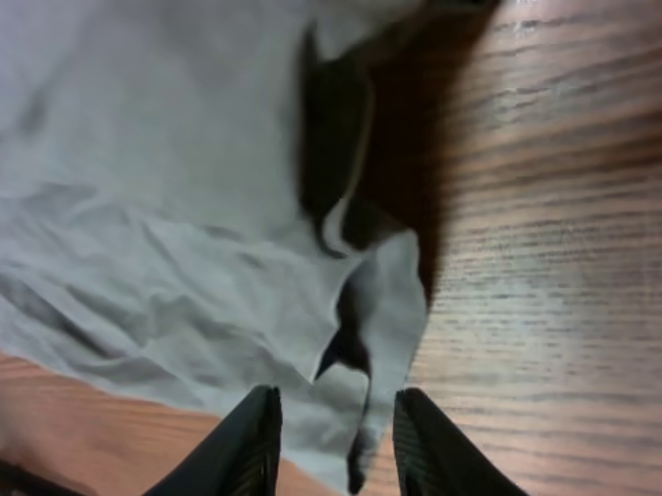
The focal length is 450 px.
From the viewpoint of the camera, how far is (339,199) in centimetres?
13.3

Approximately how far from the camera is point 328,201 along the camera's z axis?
0.134 metres

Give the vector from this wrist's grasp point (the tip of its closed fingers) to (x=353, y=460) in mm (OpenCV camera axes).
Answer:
(9, 55, 92)

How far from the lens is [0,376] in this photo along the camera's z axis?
15.29 inches

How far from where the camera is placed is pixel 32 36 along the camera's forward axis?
0.507ft

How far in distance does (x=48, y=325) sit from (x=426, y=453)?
0.246 m

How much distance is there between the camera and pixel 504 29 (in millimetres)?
100

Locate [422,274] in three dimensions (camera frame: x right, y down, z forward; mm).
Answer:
(29, 8, 141)

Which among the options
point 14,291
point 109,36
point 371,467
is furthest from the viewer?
point 14,291

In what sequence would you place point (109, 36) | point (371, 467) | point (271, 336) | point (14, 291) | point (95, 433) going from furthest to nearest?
1. point (95, 433)
2. point (14, 291)
3. point (371, 467)
4. point (271, 336)
5. point (109, 36)

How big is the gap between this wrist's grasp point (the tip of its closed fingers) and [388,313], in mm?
55

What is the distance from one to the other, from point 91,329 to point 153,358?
4.7 centimetres

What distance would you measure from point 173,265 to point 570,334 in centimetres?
14.0

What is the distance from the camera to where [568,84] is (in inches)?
3.92

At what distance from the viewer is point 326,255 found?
0.458 feet

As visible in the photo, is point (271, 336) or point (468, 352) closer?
point (468, 352)

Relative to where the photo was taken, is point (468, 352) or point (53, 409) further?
point (53, 409)

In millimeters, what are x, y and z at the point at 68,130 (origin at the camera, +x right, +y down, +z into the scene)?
(-99, -44, 168)

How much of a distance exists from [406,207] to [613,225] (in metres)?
0.053

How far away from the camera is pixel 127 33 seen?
137 millimetres

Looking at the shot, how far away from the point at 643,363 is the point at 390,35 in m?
0.111

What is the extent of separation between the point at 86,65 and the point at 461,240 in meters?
0.135

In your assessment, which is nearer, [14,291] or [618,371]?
[618,371]

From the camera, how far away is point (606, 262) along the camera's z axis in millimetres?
113

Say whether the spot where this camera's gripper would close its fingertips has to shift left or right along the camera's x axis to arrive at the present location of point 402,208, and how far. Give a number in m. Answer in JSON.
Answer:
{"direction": "right", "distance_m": 0.020}

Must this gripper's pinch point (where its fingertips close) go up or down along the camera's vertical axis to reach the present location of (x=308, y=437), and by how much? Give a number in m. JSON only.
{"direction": "down", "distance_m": 0.043}

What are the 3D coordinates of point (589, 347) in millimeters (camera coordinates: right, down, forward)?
(74, 28, 126)
